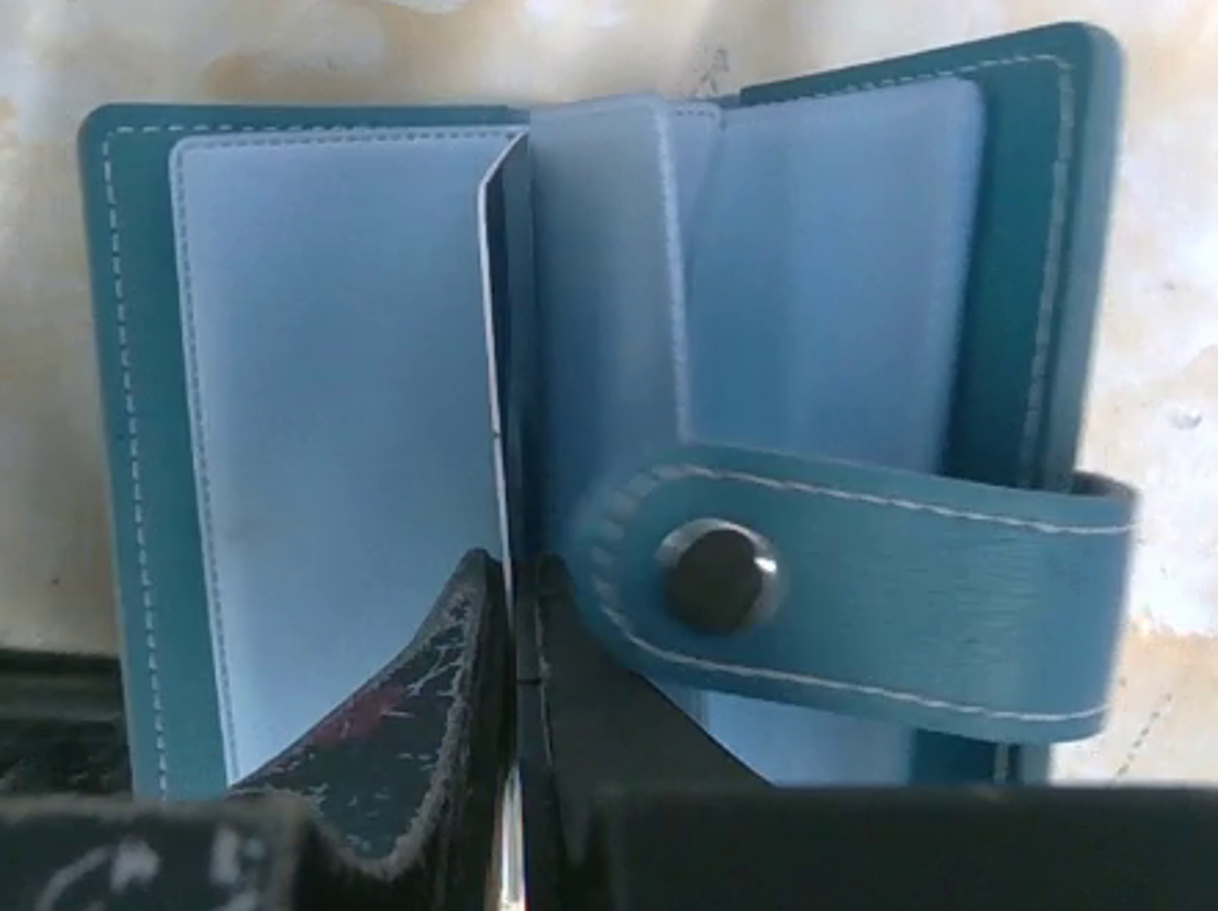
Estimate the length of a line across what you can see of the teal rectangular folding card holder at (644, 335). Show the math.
Actual span ≈ 12.5 cm
Edge pixels: (110, 477), (1082, 398)
Span in pixels = √((1082 − 110)² + (477 − 398)²) = 975 px
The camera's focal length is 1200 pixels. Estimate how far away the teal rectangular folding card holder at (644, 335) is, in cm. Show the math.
Depth = focal length × actual span / span in pixels = 1200 × 12.5 / 975 = 15.4 cm
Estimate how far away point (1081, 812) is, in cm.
3.4
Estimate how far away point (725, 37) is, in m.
0.17
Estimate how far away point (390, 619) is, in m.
0.17
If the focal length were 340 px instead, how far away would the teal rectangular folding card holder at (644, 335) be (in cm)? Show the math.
Depth = focal length × actual span / span in pixels = 340 × 12.5 / 975 = 4.4 cm
